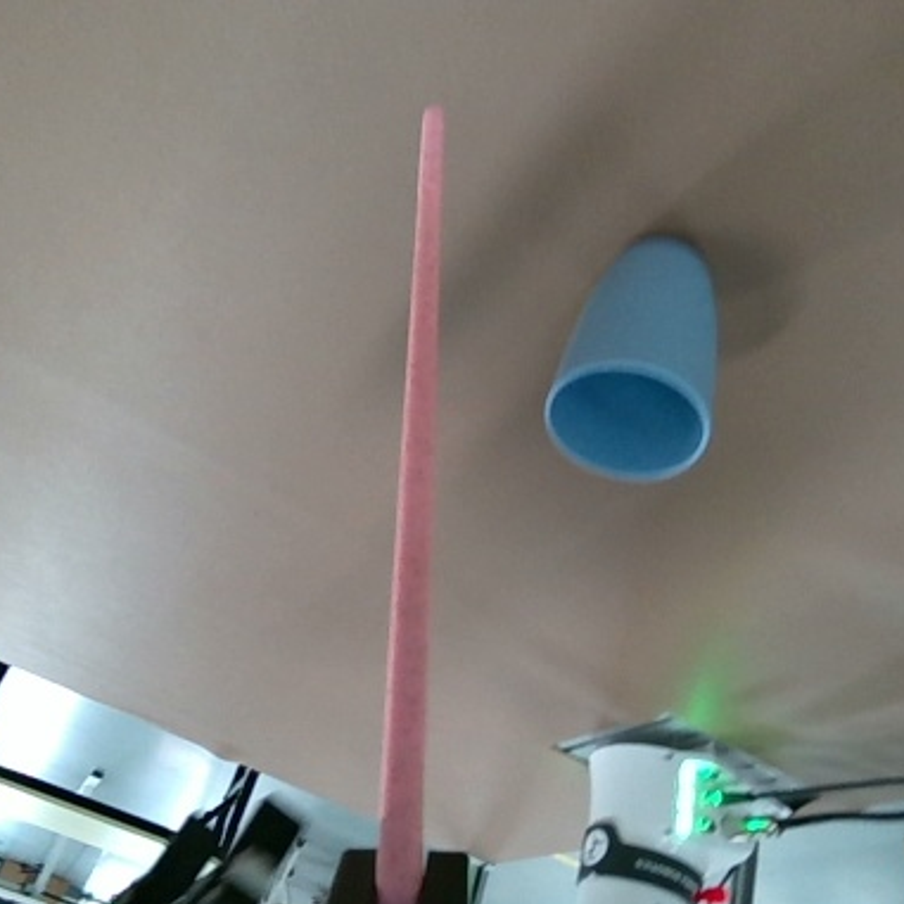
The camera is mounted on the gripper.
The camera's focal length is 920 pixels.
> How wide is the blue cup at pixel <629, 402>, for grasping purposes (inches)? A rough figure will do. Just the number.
3
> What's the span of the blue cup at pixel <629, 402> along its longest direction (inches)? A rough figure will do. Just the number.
5
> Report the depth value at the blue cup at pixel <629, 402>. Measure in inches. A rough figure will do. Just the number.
19
